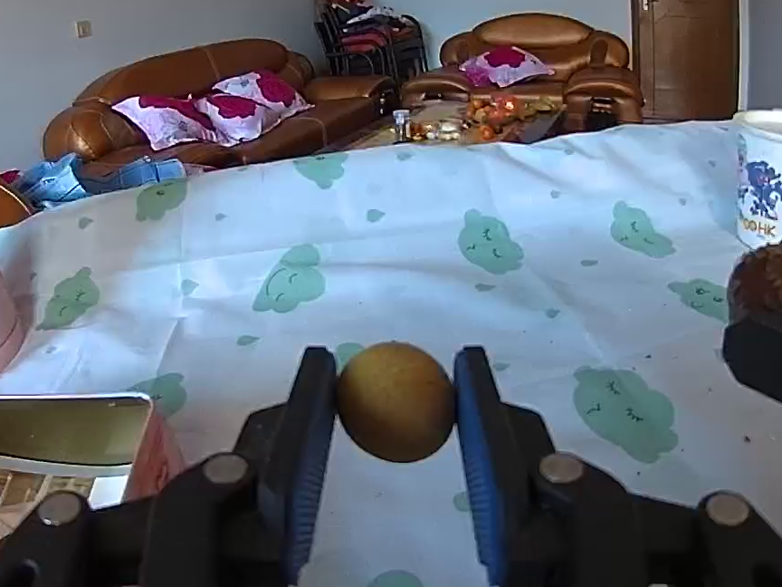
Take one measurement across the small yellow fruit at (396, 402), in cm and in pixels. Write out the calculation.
Physical span ≈ 2.6 cm
Endpoints: (396, 341), (396, 463)
Span in the image = 463 - 341 = 122 px
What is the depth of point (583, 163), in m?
0.437
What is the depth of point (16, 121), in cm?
216.1
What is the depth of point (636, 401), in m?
0.235
